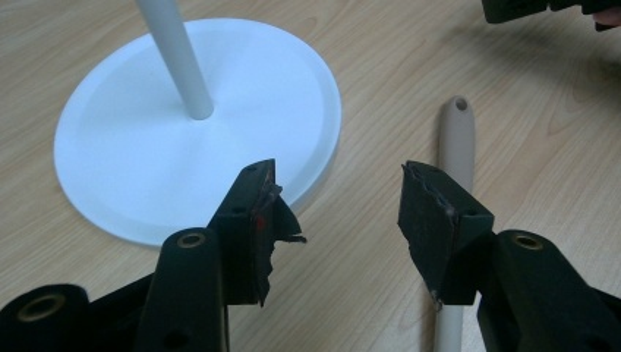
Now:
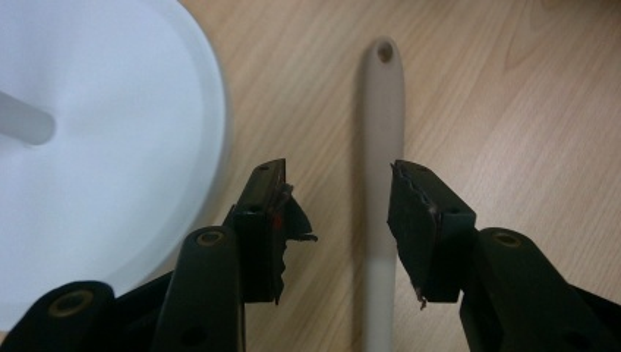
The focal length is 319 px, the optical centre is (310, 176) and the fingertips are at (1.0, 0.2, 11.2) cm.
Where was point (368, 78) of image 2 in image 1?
[448, 118]
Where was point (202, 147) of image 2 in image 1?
[319, 146]
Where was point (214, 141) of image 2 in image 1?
[330, 142]
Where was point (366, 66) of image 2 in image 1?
[447, 112]
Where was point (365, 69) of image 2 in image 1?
[445, 113]
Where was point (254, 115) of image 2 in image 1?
[357, 131]
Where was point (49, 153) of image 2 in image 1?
[202, 127]
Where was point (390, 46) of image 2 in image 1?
[464, 101]
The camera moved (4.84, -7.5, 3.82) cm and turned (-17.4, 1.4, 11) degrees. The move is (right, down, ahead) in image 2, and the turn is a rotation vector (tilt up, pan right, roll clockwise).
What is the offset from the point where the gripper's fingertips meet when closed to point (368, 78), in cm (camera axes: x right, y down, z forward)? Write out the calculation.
Match in image 1: (448, 118)
Lens distortion: small
With the camera's turn undone = (448, 118) rotated by (17.4, -1.4, -11) degrees = (430, -19)
Shift in y = -19 - 78 = -97 px
Pixels from centre = -19 - 176 = -195 px
Depth = (focal length × move down - pixels from centre × move ahead) / shift = (319 × (-7.5) - (-195) × 3.82) / (-97) = (-2392.5 - (-744.9)) / (-97) = -1647.6 / (-97) = 17.0 cm
Right of the camera = (x - centre x) × depth / focal length = (368 - 310) × 17.0 / 319 = 3.1 cm
Down from the camera = (y - centre y) × depth / focal length = (78 - 176) × 17.0 / 319 = -5.2 cm
Offset = (right, down, depth) - fingertips = (3.1, -5.2, 17.0) - (1.0, 0.2, 11.2) = (2.1, -5.4, 5.8) cm
Would the fingertips close on that exact spot? no
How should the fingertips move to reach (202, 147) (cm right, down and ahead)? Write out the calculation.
Match in image 1: (319, 146)
Lens distortion: small
With the camera's turn undone = (319, 146) rotated by (17.4, -1.4, -11) degrees = (295, 42)
Shift in y = 42 - 147 = -105 px
Pixels from centre = 42 - 176 = -134 px
Depth = (focal length × move down - pixels from centre × move ahead) / shift = (319 × (-7.5) - (-134) × 3.82) / (-105) = (-2392.5 - (-511.88)) / (-105) = -1880.62 / (-105) = 17.9 cm
Right of the camera = (x - centre x) × depth / focal length = (202 - 310) × 17.9 / 319 = -6.1 cm
Down from the camera = (y - centre y) × depth / focal length = (147 - 176) × 17.9 / 319 = -1.6 cm
Offset = (right, down, depth) - fingertips = (-6.1, -1.6, 17.9) - (1.0, 0.2, 11.2) = (-7.1, -1.8, 6.7) cm
Would the fingertips close on that exact spot? no
